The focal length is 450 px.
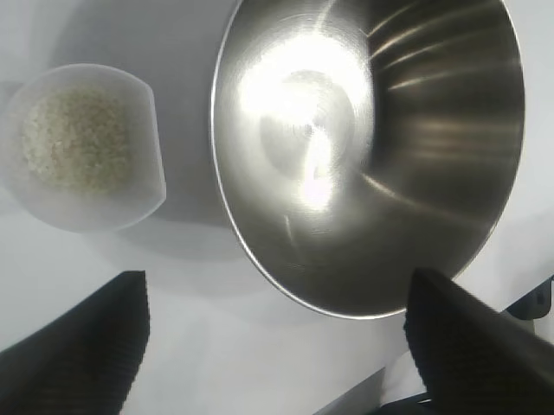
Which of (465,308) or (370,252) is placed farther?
(370,252)

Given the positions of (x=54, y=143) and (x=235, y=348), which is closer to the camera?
(x=54, y=143)

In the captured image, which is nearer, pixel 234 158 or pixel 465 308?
pixel 465 308

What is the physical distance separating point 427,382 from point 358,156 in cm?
24.0

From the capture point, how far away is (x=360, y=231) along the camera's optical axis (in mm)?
317

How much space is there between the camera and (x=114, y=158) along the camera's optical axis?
26.3 cm

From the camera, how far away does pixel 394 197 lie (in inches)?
12.84

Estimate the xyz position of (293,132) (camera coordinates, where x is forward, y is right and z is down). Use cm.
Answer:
(31.6, 0.7, -4.5)

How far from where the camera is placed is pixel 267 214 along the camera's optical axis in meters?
0.31

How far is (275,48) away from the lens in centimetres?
29.4

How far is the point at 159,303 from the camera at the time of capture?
30.6cm

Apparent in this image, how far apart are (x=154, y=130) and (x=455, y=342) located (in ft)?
0.74

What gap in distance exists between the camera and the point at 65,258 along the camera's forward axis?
0.27 metres

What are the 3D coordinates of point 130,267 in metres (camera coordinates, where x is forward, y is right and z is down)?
(0.292, -0.099, 0.047)

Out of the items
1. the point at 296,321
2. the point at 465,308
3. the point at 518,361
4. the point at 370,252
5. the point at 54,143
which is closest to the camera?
the point at 518,361

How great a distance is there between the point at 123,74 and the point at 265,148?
0.334ft

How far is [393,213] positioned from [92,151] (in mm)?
202

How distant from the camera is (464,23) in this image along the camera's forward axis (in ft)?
0.89

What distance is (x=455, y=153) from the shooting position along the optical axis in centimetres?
30.2

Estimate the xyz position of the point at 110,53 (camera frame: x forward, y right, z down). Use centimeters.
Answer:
(26.5, -10.1, -8.4)

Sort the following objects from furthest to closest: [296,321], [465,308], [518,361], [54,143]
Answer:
[296,321]
[54,143]
[465,308]
[518,361]

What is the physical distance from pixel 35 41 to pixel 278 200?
0.18 m

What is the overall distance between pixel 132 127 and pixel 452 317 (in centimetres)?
22.2
